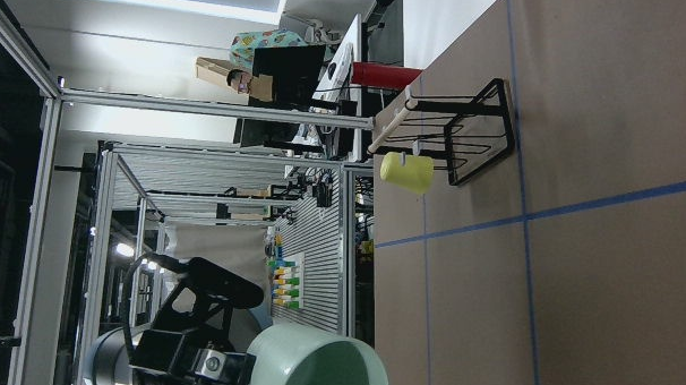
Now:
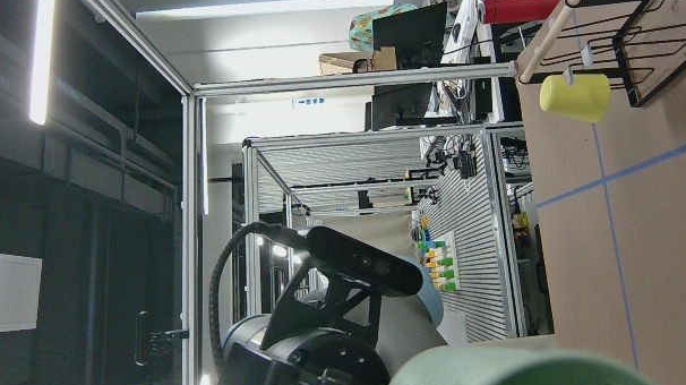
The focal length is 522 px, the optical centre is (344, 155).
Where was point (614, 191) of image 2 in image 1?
[431, 247]
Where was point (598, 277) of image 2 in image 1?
[411, 316]
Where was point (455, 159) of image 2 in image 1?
[314, 187]
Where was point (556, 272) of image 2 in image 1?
[381, 306]
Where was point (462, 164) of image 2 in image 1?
[319, 194]
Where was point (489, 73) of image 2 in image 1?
[351, 124]
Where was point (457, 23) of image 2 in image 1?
[334, 62]
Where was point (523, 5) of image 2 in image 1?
[386, 74]
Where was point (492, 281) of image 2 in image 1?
[332, 304]
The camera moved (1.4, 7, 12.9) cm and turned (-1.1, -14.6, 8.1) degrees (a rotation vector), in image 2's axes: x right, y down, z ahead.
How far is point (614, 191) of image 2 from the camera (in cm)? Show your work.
In image 1: (431, 247)
Lens distortion: small
Without the rotation = (431, 247) rotated by (1.1, 14.6, -8.1) degrees = (589, 220)
Parallax in y = 220 − 191 = 29 px
Pixels from centre = 220 − 155 = 65 px
Depth = (focal length × move down − pixels from centre × move ahead) ÷ parallax = (522 × 7 − 65 × 12.9) ÷ 29 = (3654 − 838.5) ÷ 29 = 2815.5 ÷ 29 = 97.1 cm
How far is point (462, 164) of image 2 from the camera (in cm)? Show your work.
In image 1: (319, 194)
Lens distortion: small
Without the rotation = (319, 194) rotated by (1.1, 14.6, -8.1) degrees = (458, 178)
Parallax in y = 178 − 164 = 14 px
Pixels from centre = 178 − 155 = 23 px
Depth = (focal length × move down − pixels from centre × move ahead) ÷ parallax = (522 × 7 − 23 × 12.9) ÷ 14 = (3654 − 296.7) ÷ 14 = 3357.3 ÷ 14 = 239.8 cm
